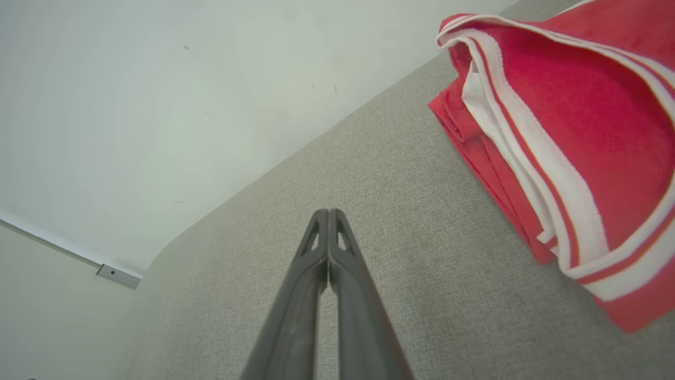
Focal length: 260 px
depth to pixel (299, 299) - 65 mm
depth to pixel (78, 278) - 819 mm
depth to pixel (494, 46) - 140 mm
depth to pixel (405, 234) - 198 mm
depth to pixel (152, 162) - 652 mm
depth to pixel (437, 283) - 165 mm
